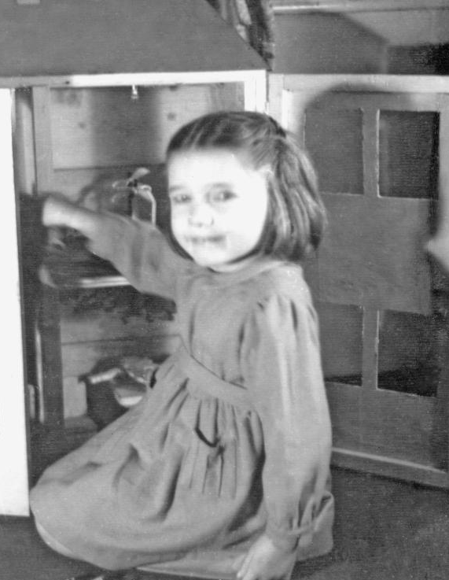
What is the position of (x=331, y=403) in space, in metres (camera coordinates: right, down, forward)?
(0.22, 0.23, 1.81)

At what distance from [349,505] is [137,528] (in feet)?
1.49

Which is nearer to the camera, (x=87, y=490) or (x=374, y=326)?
(x=87, y=490)

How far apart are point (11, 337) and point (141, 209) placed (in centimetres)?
41

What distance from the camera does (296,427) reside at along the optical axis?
4.12 feet

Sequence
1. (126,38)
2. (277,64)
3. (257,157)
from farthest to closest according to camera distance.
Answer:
(277,64), (126,38), (257,157)

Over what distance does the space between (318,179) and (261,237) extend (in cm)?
54

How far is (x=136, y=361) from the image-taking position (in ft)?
5.92

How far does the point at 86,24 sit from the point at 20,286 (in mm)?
486

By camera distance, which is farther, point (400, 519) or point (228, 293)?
point (400, 519)

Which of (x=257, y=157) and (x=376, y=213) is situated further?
(x=376, y=213)

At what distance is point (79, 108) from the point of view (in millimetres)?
1776

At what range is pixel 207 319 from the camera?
133 centimetres

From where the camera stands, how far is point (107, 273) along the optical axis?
1607mm

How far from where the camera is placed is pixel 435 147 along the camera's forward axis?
1.66 meters

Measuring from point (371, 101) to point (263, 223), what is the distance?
48cm

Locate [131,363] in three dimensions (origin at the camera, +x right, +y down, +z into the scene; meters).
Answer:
(-0.19, 0.15, 1.80)

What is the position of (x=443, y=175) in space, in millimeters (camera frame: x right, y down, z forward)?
(395, -206, 1588)

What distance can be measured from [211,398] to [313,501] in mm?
213

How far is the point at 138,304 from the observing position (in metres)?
1.81

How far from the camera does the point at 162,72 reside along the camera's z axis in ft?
4.97

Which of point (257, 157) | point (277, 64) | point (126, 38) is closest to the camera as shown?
point (257, 157)

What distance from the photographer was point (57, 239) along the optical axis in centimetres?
163
